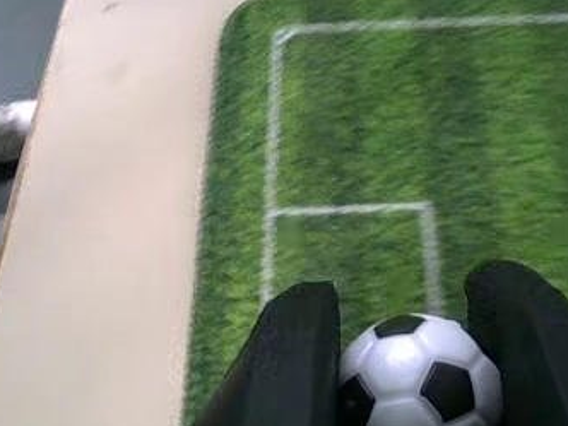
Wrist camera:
The depth at the surface at (454, 98) is 145 mm.
The distance from the camera to the surface at (163, 331) comes out to 124 mm.
The nearer to the camera, of the surface at (313, 165) and the surface at (112, 59), is the surface at (313, 165).
The 3D distance between the surface at (214, 279) and the surface at (45, 100) comes to 62 mm.
The image puts the surface at (259, 120) at a depth of 147 mm.
The depth at the surface at (214, 279) is 128 mm.
Along the camera's viewing axis, the surface at (45, 100) is 158 mm out.
The distance from the surface at (112, 59) to the surface at (259, 120) is 40 mm.
